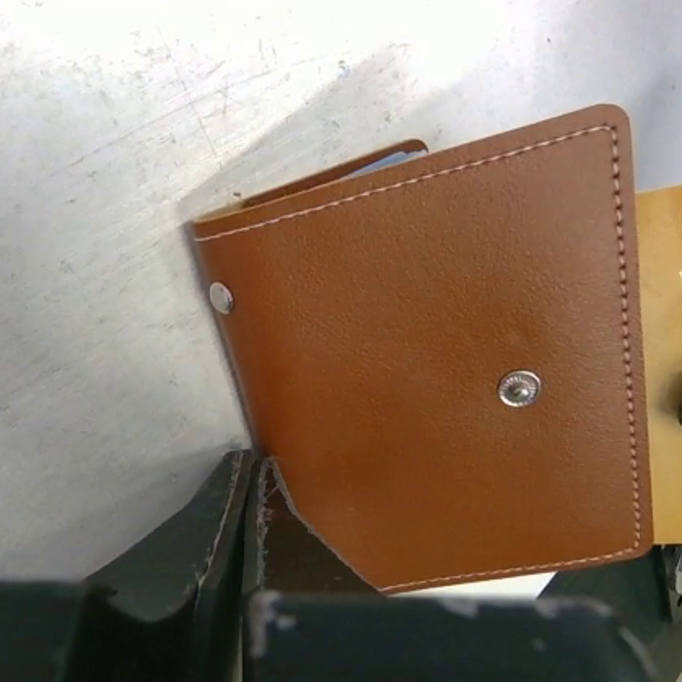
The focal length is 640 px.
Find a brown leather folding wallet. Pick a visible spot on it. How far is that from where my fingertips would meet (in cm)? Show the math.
Where the fingertips would meet: pixel (250, 471), depth ~ 14.9 cm
Brown leather folding wallet: pixel (428, 316), depth ~ 12.7 cm
Forward = object depth - fingertip depth = 12.7 - 14.9 = -2.2 cm
Right of the fingertips ~ 3.6 cm
Down from the fingertips ~ -3.3 cm
Total distance = sqrt(forward**2 + right**2 + down**2) = sqrt((-2.2)**2 + 3.6**2 + (-3.3)**2) = 5.4 cm
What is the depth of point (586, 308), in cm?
12.2
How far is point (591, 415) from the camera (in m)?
0.131
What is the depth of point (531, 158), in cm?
11.3
